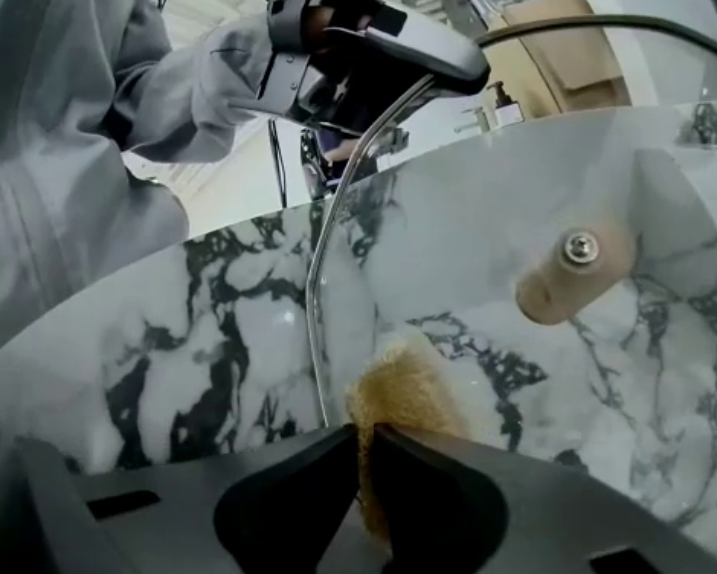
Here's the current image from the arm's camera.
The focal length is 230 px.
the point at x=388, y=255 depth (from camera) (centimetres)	25.1
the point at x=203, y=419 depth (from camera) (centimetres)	7.6
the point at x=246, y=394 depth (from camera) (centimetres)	9.8
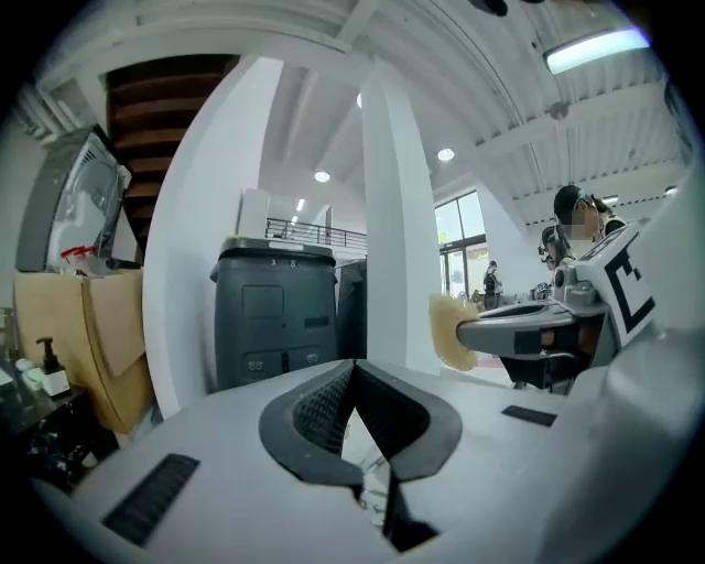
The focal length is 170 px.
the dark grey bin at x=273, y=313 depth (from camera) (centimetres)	65.8
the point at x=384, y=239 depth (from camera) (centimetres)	68.8
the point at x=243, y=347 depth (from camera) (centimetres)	58.7
